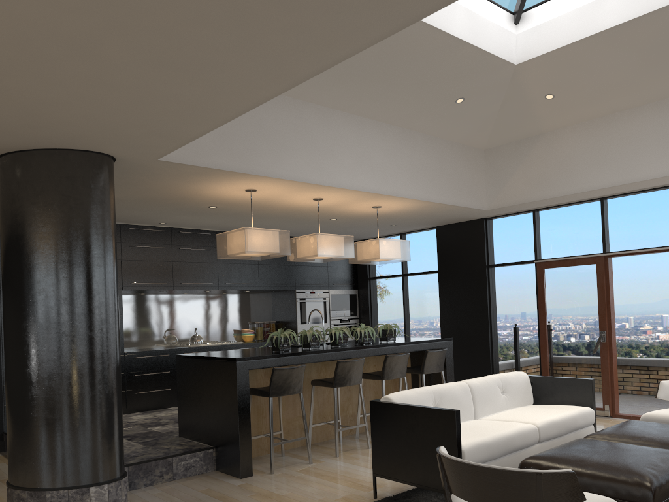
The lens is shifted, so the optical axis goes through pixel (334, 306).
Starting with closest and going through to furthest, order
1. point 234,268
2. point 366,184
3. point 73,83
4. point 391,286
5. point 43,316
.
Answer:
1. point 73,83
2. point 43,316
3. point 366,184
4. point 234,268
5. point 391,286

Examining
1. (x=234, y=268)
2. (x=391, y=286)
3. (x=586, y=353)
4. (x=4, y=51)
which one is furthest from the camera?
(x=391, y=286)

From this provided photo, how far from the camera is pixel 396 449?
166 inches

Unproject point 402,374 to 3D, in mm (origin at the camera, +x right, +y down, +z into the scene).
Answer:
(764, 759, 6450)

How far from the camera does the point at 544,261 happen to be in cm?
772

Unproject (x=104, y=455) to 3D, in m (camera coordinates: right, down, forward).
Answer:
(-1.74, 1.13, 4.38)

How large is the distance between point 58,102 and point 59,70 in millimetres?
486

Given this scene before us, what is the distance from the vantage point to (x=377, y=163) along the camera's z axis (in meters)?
6.41

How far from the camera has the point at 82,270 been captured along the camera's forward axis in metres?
4.33

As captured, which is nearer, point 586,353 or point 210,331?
point 586,353

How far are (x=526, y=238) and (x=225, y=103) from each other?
560cm

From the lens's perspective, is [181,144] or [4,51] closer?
[4,51]

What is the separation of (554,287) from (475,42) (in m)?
3.49

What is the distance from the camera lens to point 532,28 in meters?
5.79

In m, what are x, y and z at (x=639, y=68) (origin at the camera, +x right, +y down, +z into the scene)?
(3.02, -2.36, 5.72)

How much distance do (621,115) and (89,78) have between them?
5.70 metres

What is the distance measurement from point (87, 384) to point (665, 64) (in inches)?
236

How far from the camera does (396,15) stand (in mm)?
2564

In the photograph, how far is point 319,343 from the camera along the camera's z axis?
6.08 metres

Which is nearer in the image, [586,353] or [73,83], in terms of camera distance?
[73,83]

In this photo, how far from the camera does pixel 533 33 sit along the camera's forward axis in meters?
5.79

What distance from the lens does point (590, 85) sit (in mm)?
6112

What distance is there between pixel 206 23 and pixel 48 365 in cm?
286
